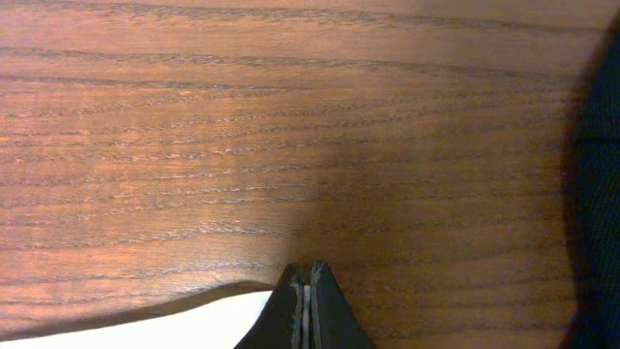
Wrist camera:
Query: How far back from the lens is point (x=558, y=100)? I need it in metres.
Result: 0.097 metres
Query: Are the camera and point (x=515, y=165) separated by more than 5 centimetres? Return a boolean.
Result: true
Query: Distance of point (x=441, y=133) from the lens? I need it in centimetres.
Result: 10.0 centimetres
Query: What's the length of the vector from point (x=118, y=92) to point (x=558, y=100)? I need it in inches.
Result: 5.8 inches
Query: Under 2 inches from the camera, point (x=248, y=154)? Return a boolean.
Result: false
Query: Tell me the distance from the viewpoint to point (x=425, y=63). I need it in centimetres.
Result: 10.3 centimetres
